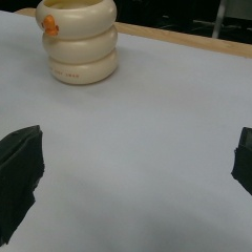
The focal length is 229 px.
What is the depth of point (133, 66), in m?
0.348
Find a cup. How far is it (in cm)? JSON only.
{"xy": [80, 44], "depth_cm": 27.4}
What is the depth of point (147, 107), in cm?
27.8
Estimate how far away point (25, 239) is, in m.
0.174
